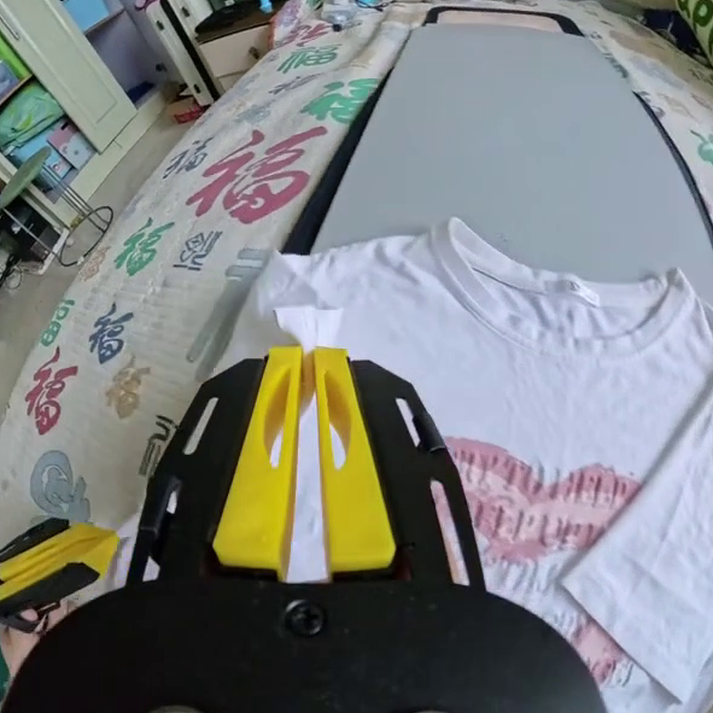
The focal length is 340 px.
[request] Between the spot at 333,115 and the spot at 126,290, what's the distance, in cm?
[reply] 74.7 cm.
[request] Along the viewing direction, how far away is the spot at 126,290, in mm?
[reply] 699 mm.
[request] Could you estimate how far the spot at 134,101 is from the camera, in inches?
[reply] 116.7 in.
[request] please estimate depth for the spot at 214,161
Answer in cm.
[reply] 87.2 cm.
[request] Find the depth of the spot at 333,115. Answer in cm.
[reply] 84.0 cm.
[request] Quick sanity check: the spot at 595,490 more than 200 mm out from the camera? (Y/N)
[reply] Y.
